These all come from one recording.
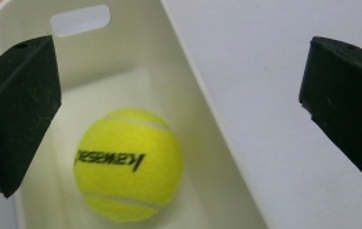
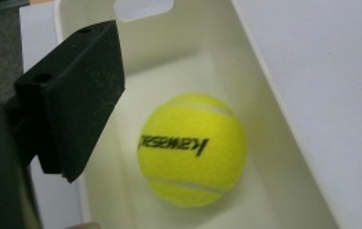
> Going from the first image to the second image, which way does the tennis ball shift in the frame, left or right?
right
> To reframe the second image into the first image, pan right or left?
right
